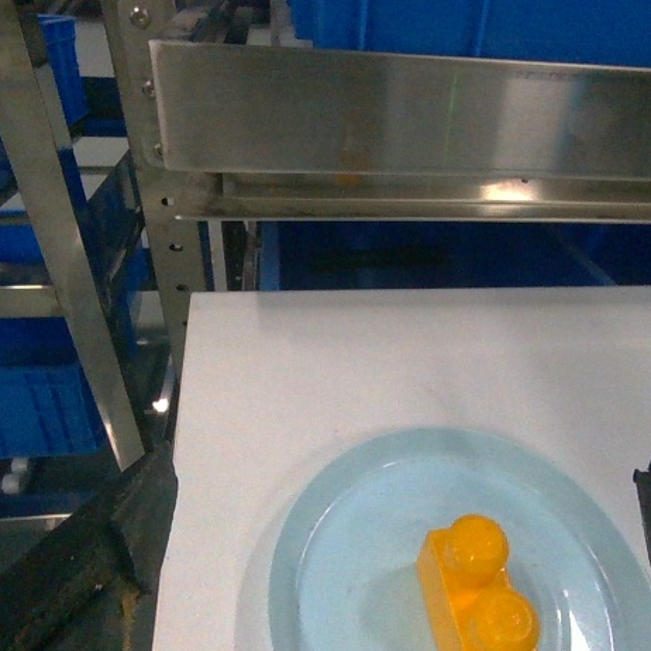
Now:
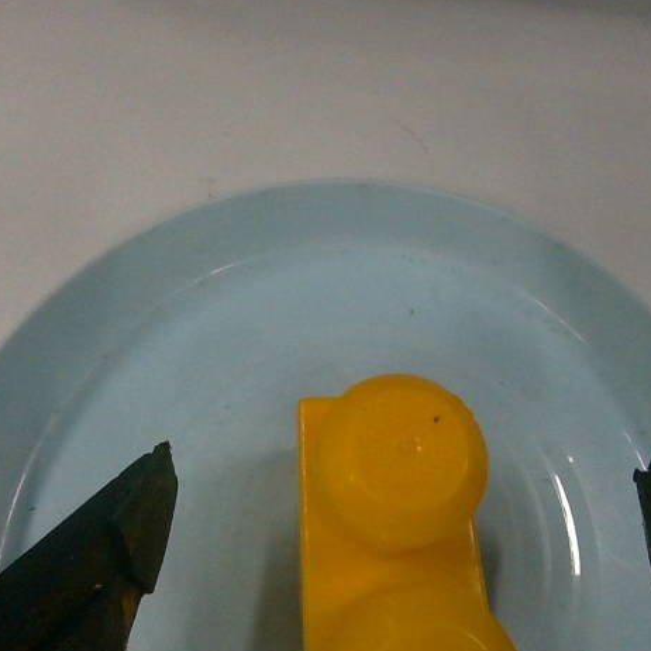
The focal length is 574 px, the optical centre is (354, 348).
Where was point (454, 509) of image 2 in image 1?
[500, 558]
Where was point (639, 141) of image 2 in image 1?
[549, 380]
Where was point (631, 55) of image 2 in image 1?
[536, 330]
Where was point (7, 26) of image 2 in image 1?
[208, 356]
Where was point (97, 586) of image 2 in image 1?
on the gripper
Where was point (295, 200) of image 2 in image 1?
[387, 439]
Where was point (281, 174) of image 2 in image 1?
[370, 423]
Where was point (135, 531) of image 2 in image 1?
on the gripper
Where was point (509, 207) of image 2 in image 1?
[489, 426]
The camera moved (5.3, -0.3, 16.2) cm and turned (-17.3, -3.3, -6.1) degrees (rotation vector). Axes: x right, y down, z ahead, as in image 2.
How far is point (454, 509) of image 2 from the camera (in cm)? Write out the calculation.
Match in image 1: (500, 558)
Lens distortion: small
With the camera's turn undone = (500, 558) rotated by (17.3, 3.3, 6.1) degrees = (512, 393)
Shift in y = 393 − 509 = -116 px
Pixels from centre = 393 − 348 = 45 px
Depth = (focal length × move down − pixels from centre × move ahead) ÷ shift = (574 × (-0.3) − 45 × 16.2) ÷ (-116) = (-172.2 − 729) ÷ (-116) = -901.2 ÷ (-116) = 7.8 cm
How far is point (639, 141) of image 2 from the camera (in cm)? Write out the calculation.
Match in image 1: (549, 380)
Lens distortion: small
With the camera's turn undone = (549, 380) rotated by (17.3, 3.3, 6.1) degrees = (597, 227)
Shift in y = 227 − 141 = 86 px
Pixels from centre = 227 − 348 = -121 px
Depth = (focal length × move down − pixels from centre × move ahead) ÷ shift = (574 × (-0.3) − (-121) × 16.2) ÷ 86 = (-172.2 − (-1960.2)) ÷ 86 = 1788 ÷ 86 = 20.8 cm
